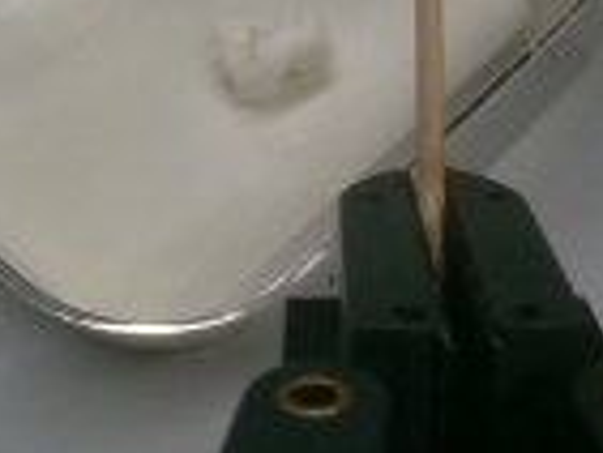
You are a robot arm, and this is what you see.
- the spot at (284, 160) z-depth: 18.4 centimetres
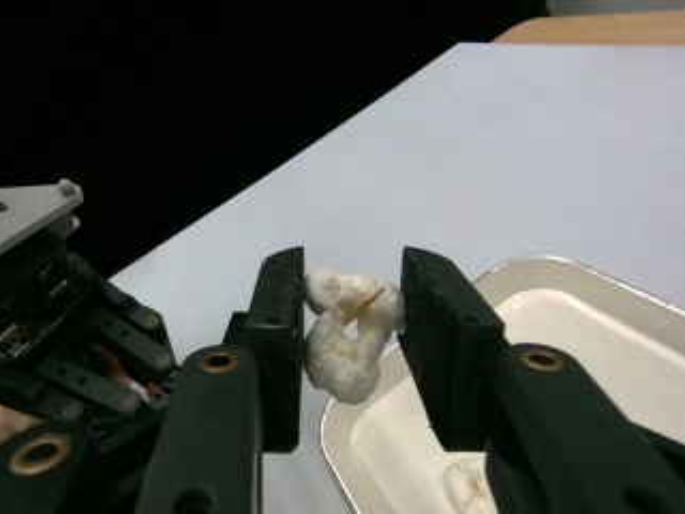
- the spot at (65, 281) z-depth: 19.9 centimetres
